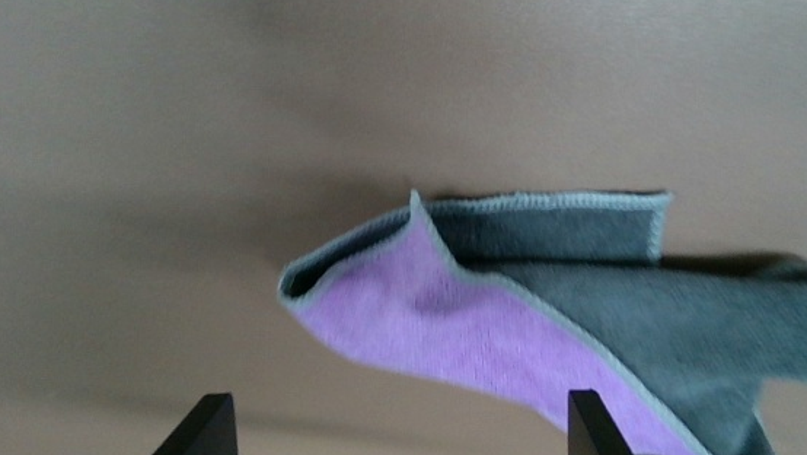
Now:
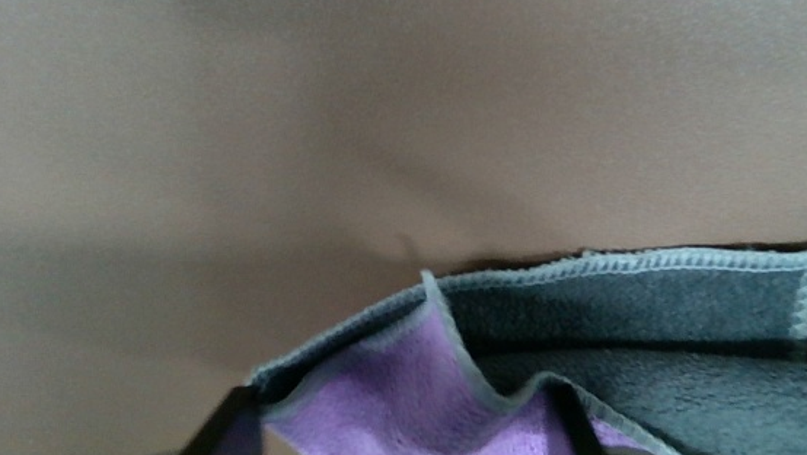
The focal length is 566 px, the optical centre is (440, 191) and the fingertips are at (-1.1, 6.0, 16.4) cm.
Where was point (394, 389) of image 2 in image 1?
[383, 279]
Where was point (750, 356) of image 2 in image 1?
[621, 265]
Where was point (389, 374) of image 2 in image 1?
[380, 268]
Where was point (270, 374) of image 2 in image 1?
[296, 271]
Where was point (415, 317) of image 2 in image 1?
[405, 228]
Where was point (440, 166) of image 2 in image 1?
[419, 127]
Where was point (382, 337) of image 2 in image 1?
[375, 244]
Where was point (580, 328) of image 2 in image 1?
[512, 247]
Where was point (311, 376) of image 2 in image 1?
[327, 273]
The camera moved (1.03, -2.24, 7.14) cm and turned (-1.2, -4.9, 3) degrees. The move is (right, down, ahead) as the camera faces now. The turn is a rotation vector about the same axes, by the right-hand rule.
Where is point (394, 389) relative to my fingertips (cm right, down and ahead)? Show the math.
In image 1: (383, 279)
Lens distortion: small
Corrected for the turn = (383, 279) rotated by (1.2, 4.9, -3) degrees = (436, 268)
Parallax in y = 268 - 389 = -121 px
Pixels from centre = 268 - 191 = 77 px
Depth = (focal length * move down - pixels from centre * move ahead) / parallax = (566 * (-2.24) - 77 * 7.14) / (-121) = (-1267.84 - 549.78) / (-121) = -1817.62 / (-121) = 15.0 cm
Right of the camera = (x - centre x) * depth / focal length = (394 - 440) * 15.0 / 566 = -1.2 cm
Down from the camera = (y - centre y) * depth / focal length = (389 - 191) * 15.0 / 566 = 5.2 cm
From the fingertips = (right, down, depth) - fingertips = (-1.2, 5.2, 15.0) - (-1.1, 6.0, 16.4) = (-0.1, -0.8, -1.4) cm
Between the fingers? yes
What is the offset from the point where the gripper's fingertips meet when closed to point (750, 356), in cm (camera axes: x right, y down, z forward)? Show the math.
In image 1: (621, 265)
Lens distortion: small
Corrected for the turn = (621, 265) rotated by (1.2, 4.9, -3) degrees = (679, 244)
Parallax in y = 244 - 356 = -112 px
Pixels from centre = 244 - 191 = 53 px
Depth = (focal length * move down - pixels from centre * move ahead) / parallax = (566 * (-2.24) - 53 * 7.14) / (-112) = (-1267.84 - 378.42) / (-112) = -1646.26 / (-112) = 14.7 cm
Right of the camera = (x - centre x) * depth / focal length = (750 - 440) * 14.7 / 566 = 8.1 cm
Down from the camera = (y - centre y) * depth / focal length = (356 - 191) * 14.7 / 566 = 4.3 cm
From the fingertips = (right, down, depth) - fingertips = (8.1, 4.3, 14.7) - (-1.1, 6.0, 16.4) = (9.2, -1.7, -1.7) cm
Between the fingers? no
